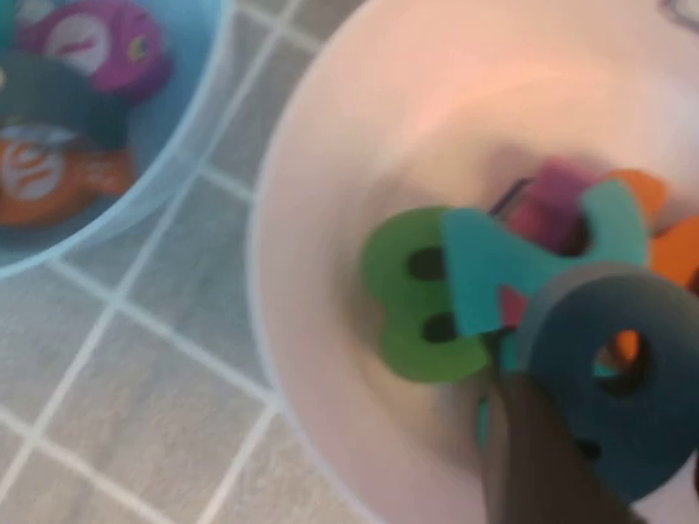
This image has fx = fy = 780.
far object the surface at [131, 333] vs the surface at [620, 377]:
surface at [131, 333]
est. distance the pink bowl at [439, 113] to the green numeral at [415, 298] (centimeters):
4.4
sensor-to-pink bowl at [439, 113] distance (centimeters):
18.3
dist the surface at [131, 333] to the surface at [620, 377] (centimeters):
11.9
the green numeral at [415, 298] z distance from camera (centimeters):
17.1
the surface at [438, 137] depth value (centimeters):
18.5
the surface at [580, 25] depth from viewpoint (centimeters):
16.9
